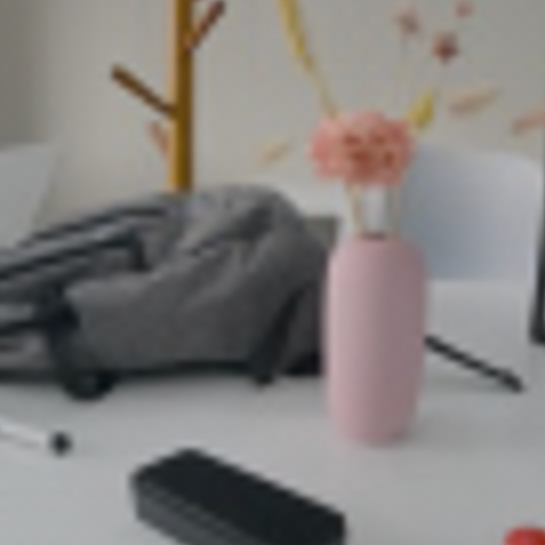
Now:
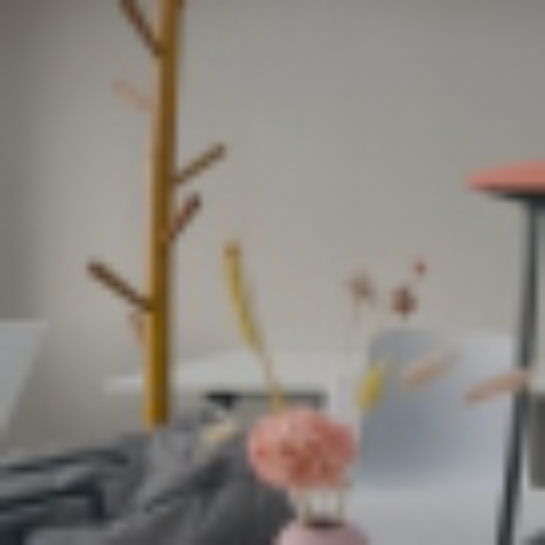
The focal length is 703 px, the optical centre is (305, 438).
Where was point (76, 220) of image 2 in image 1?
[83, 63]
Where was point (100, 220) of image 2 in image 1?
[107, 62]
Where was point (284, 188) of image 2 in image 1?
hidden
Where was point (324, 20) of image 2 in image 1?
out of view
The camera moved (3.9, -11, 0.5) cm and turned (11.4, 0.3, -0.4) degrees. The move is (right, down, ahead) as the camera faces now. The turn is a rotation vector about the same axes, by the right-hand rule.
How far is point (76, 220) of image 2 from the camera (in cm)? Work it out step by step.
Same point in image 1: (83, 63)
Lens distortion: too large to triangulate
Estimated depth ≈ 262.0 cm
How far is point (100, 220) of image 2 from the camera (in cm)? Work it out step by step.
Same point in image 1: (107, 62)
Lens distortion: too large to triangulate
Estimated depth ≈ 262.4 cm
